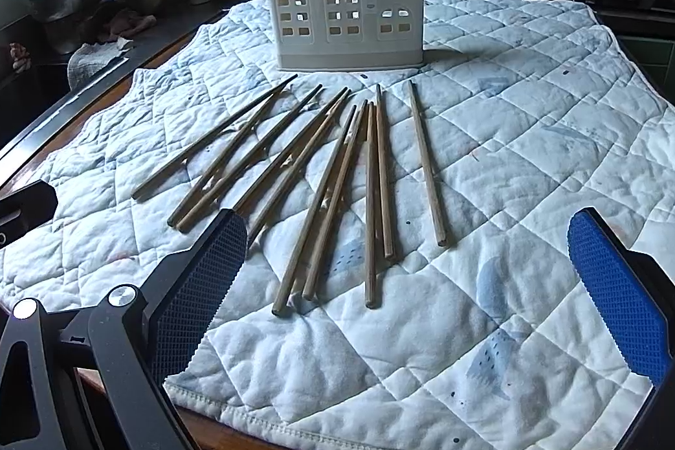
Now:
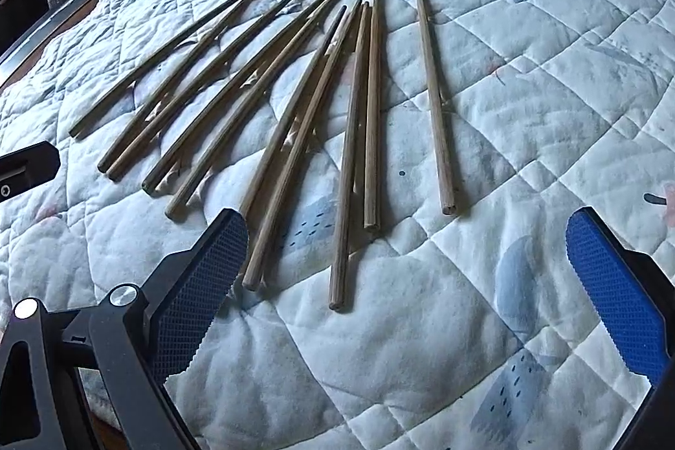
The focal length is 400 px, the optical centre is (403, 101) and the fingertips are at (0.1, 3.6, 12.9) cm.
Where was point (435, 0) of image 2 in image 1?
[424, 99]
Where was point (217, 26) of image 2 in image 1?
[251, 119]
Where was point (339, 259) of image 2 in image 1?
[370, 276]
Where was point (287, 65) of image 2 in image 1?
[315, 151]
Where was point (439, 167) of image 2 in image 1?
[433, 217]
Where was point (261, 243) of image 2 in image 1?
[313, 271]
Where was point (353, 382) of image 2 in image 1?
[384, 352]
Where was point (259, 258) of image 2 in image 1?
[312, 281]
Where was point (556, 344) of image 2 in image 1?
[522, 325]
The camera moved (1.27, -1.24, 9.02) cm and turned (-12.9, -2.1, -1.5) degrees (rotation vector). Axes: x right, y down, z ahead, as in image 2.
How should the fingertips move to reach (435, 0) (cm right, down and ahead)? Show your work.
Match in image 1: (424, 99)
Lens distortion: small
With the camera's turn undone = (424, 99) rotated by (12.9, 2.1, 1.5) degrees = (441, 8)
Parallax in y = 8 - 0 = 8 px, too small to triangulate
Estimated depth ~ 32.3 cm
Right of the camera = (x - centre x) * depth / focal length = (435 - 403) * 32.3 / 400 = 2.6 cm
Down from the camera = (y - centre y) * depth / focal length = (0 - 101) * 32.3 / 400 = -8.2 cm
Offset = (right, down, depth) - fingertips = (2.6, -8.2, 32.3) - (0.1, 3.6, 12.9) = (2.5, -11.8, 19.4) cm
Would closing now pinch that exact spot? no
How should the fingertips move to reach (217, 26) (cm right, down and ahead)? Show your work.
Match in image 1: (251, 119)
Lens distortion: too large to triangulate
Estimated depth ~ 29.5 cm
Right of the camera ~ -15.1 cm
Down from the camera ~ -6.1 cm
Offset = (right, down, depth) - fingertips = (-15.1, -6.1, 29.5) - (0.1, 3.6, 12.9) = (-15.2, -9.7, 16.6) cm
Would closing now pinch that exact spot? no
